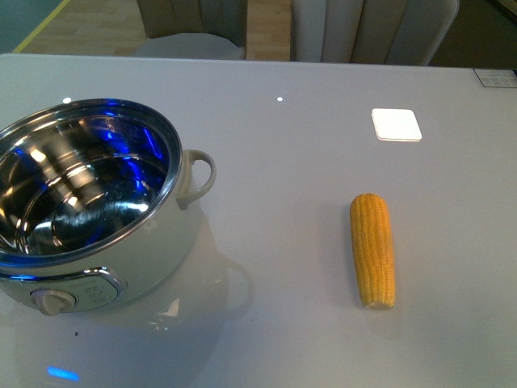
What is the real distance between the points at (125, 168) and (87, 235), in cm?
10.0
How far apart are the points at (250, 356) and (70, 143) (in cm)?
32.1
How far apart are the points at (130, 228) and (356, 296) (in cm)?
27.5
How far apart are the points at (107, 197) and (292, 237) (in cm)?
27.2
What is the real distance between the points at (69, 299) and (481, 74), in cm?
89.4
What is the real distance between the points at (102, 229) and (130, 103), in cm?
17.0
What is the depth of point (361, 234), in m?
0.41
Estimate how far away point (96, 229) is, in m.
0.41
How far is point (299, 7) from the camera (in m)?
0.96
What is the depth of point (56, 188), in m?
0.43
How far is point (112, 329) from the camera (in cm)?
38.4
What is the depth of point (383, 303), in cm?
38.0
